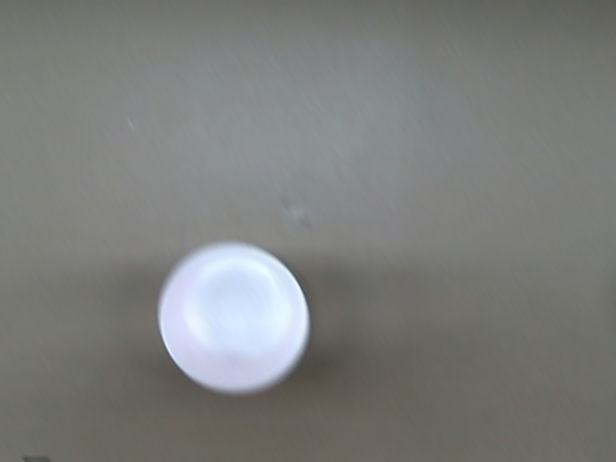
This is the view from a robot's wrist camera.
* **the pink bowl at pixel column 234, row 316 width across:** 12.6 centimeters
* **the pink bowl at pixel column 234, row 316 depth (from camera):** 49.6 centimeters
